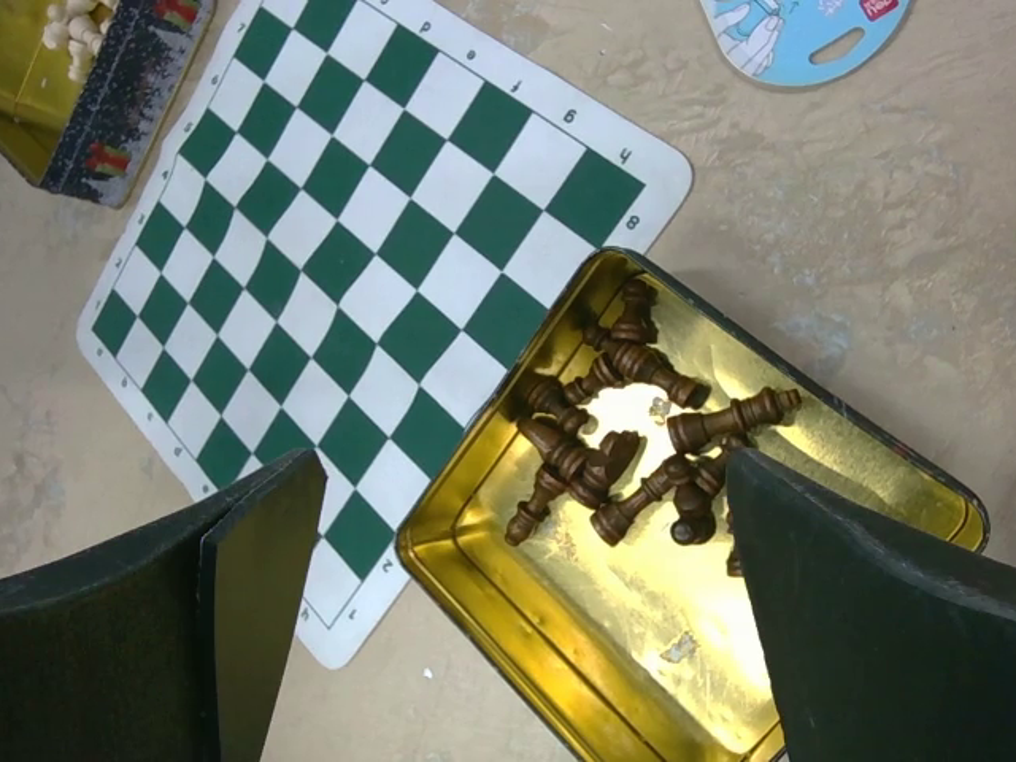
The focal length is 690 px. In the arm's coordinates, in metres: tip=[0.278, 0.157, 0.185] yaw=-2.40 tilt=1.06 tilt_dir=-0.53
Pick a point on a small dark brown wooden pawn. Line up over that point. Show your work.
Small dark brown wooden pawn: pixel (534, 508)
Where the gripper would land: (703, 459)
Gap right in the picture ≈ -0.080 m
Gap up in the picture ≈ -0.023 m
Picture right, in the arm's axes = (cos(yaw), sin(yaw)) = (cos(-2.40), sin(-2.40)) = (-0.737, -0.675)
Picture up, in the arm's axes = (-sin(yaw), cos(yaw)) = (0.675, -0.737)
Move = gap right · picture right + gap up · picture up = -0.080 · (-0.737, -0.675) + (-0.023) · (0.675, -0.737) = (0.043, 0.071) m
Goal = tip + move = (0.278, 0.157) + (0.043, 0.071) = (0.321, 0.228) m
Distance to move = √(0.043² + 0.071²) = 0.083 m
Already lined up (within 0.02 m)? 0.083 ≥ 0.02, so no
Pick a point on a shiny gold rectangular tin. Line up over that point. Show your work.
Shiny gold rectangular tin: pixel (613, 627)
Where the gripper would land: (703, 459)
Gap right in the picture ≈ -0.046 m
Gap up in the picture ≈ -0.077 m
Picture right, in the arm's axes = (cos(yaw), sin(yaw)) = (cos(-2.40), sin(-2.40)) = (-0.737, -0.675)
Picture up, in the arm's axes = (-sin(yaw), cos(yaw)) = (0.675, -0.737)
Move = gap right · picture right + gap up · picture up = -0.046 · (-0.737, -0.675) + (-0.077) · (0.675, -0.737) = (-0.018, 0.088) m
Goal = tip + move = (0.278, 0.157) + (-0.018, 0.088) = (0.260, 0.245) m
Distance to move = √((-0.018)² + 0.088²) = 0.090 m
Already lined up (within 0.02 m)? 0.090 ≥ 0.02, so no
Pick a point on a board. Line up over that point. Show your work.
Board: pixel (392, 183)
Where the gripper would land: (703, 459)
Gap right in the picture ≈ -0.171 m
Gap up in the picture ≈ 0.154 m
Picture right, in the arm's axes = (cos(yaw), sin(yaw)) = (cos(-2.40), sin(-2.40)) = (-0.737, -0.675)
Picture up, in the arm's axes = (-sin(yaw), cos(yaw)) = (0.675, -0.737)
Move = gap right · picture right + gap up · picture up = -0.171 · (-0.737, -0.675) + 0.154 · (0.675, -0.737) = (0.230, 0.002) m
Goal = tip + move = (0.278, 0.157) + (0.230, 0.002) = (0.508, 0.159) m
Distance to move = √(0.230² + 0.002²) = 0.230 m
Already lined up (within 0.02 m)? 0.230 ≥ 0.02, so no
